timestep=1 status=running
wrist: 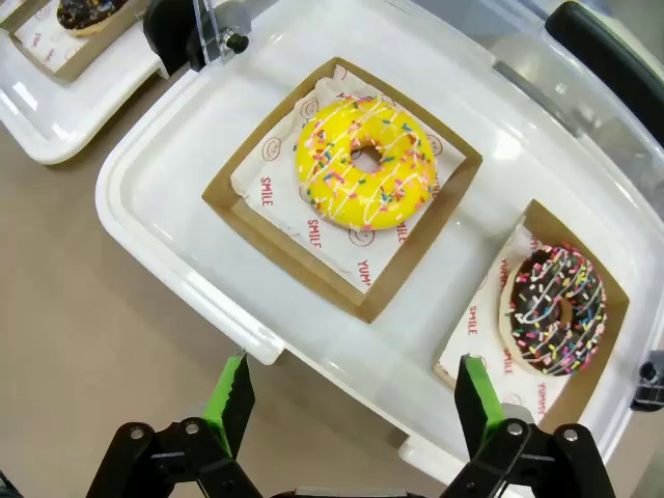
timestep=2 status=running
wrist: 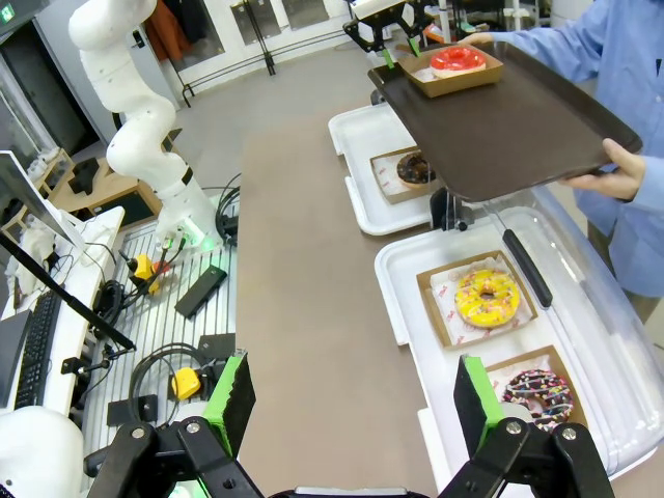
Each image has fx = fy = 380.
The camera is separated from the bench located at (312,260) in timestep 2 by 67.9 cm.
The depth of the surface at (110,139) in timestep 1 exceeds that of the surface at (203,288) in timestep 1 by 3.4 cm.
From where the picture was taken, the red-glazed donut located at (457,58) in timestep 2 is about 52.8 cm away.
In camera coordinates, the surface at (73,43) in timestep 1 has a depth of 25.2 cm.
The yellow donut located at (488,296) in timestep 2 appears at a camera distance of 50.5 cm.
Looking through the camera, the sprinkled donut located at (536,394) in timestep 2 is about 38.9 cm away.
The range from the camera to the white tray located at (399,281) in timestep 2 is 58.8 cm.
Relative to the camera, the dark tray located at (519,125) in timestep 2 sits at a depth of 45.6 cm.
